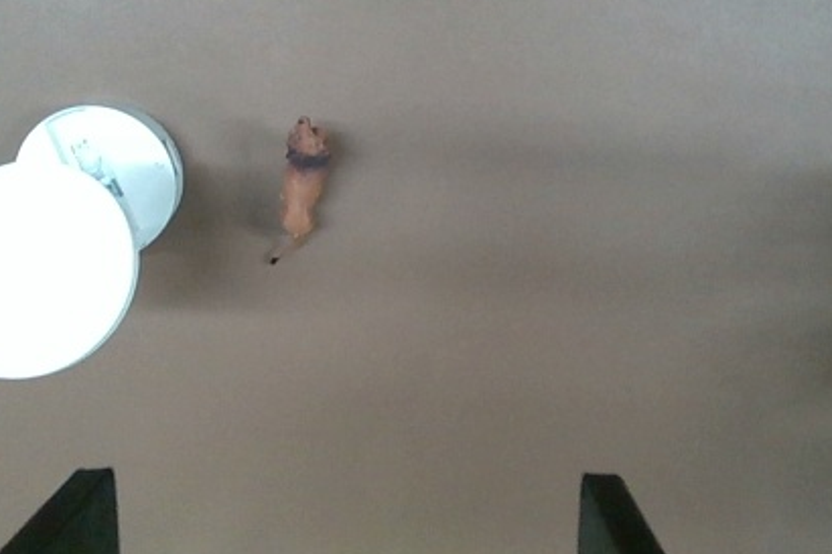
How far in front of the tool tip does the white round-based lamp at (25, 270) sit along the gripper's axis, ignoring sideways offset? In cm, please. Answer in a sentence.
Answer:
For the fingertips to be even with the white round-based lamp at (25, 270), the arm must advance 25.0 cm.
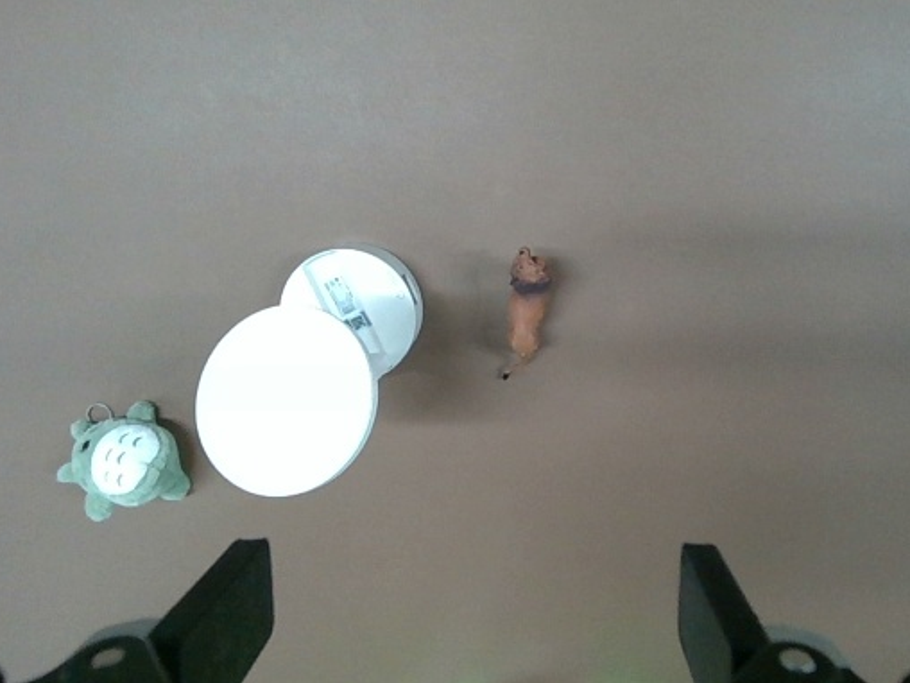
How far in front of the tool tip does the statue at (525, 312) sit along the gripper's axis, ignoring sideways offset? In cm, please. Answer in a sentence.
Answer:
For the fingertips to be even with the statue at (525, 312), the arm must advance 40.3 cm.
